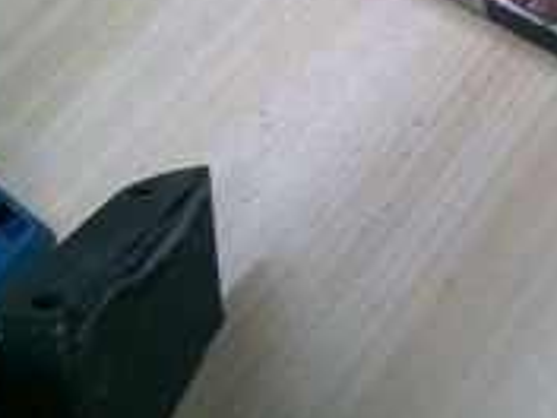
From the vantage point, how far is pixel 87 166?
4.86 inches

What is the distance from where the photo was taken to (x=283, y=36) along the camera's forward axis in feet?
0.422

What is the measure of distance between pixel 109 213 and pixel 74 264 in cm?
1.1

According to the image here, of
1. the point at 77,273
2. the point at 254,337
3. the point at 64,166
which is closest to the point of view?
the point at 77,273

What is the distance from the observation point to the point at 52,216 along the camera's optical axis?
4.74 inches

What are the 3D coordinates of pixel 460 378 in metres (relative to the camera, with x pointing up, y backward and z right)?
(-0.024, -0.095, 0.026)

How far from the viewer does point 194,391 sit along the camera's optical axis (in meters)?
0.103

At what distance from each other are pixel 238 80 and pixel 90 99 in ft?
0.086

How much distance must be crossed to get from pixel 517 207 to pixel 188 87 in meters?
0.062

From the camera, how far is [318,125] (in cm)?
11.9

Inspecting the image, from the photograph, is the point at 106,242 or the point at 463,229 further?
the point at 463,229

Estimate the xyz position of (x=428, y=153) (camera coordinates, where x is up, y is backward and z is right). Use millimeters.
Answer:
(9, -112, 25)

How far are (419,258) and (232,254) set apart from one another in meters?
0.029

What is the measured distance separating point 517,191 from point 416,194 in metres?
0.016

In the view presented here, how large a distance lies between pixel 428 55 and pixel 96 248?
72mm

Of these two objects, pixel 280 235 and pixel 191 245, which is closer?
pixel 191 245

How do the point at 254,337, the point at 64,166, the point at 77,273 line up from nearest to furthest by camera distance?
the point at 77,273 → the point at 254,337 → the point at 64,166

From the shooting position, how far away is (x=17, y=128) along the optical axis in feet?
0.426

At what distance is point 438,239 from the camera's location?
0.105m

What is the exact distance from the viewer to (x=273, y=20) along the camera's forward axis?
131 millimetres

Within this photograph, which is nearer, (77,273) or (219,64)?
(77,273)

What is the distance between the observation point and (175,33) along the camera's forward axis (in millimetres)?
134

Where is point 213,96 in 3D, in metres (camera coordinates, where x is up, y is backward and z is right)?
(0.020, -0.125, -0.011)
